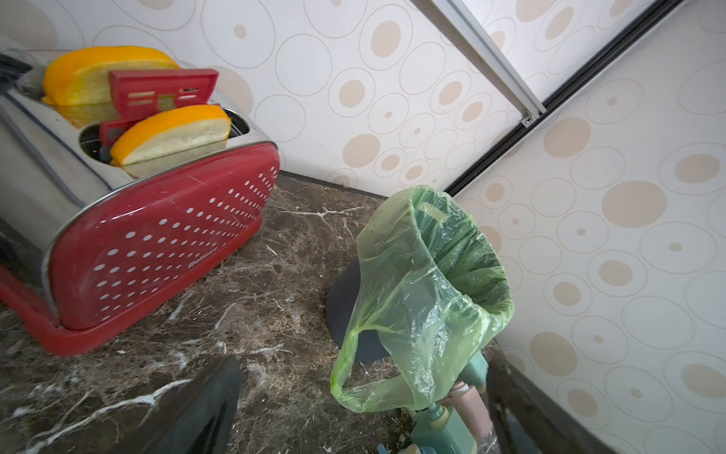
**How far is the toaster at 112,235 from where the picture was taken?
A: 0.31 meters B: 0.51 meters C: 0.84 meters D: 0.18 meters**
D: 0.18 meters

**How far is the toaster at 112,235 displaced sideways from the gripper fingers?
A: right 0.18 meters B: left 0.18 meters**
B: left 0.18 meters

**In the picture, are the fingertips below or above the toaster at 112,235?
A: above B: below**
B: below

